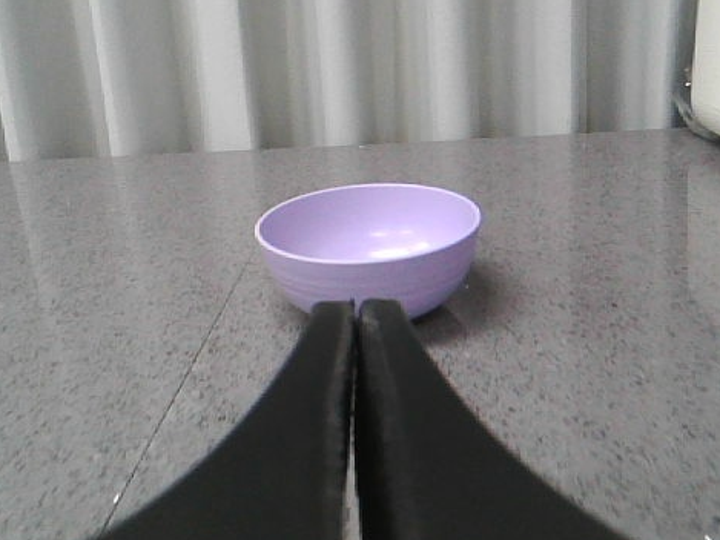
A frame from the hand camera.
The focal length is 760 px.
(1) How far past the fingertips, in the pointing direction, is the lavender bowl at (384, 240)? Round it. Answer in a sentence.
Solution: The lavender bowl at (384, 240) lies ahead of the gripper tips, along the gripper axis, by 0.35 m.
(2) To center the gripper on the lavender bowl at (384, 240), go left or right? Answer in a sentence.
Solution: To line up with the lavender bowl at (384, 240), the gripper must shift right.
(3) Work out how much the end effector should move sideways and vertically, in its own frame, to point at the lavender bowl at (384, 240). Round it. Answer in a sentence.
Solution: The sideways and vertical offset from the gripper's axis to the lavender bowl at (384, 240) is 0.02 m right and 0.16 m down.
